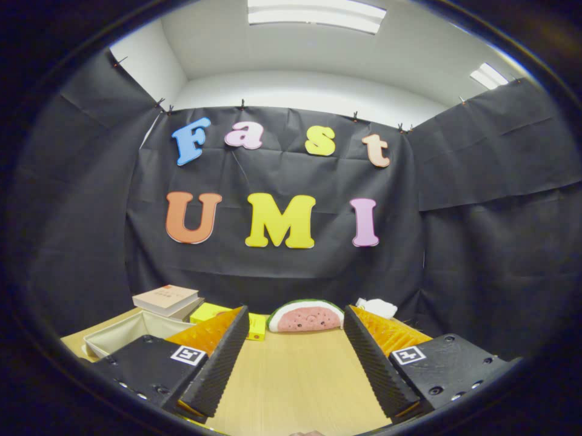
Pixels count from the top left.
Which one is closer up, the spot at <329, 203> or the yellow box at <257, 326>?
the yellow box at <257, 326>
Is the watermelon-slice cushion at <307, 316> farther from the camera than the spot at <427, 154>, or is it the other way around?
the spot at <427, 154>
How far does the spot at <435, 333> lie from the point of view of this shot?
approximately 65.9 centimetres
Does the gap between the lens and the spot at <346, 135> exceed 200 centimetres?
nope
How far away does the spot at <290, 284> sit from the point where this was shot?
approximately 92.9 centimetres
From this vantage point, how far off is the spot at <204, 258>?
approximately 92.4 centimetres
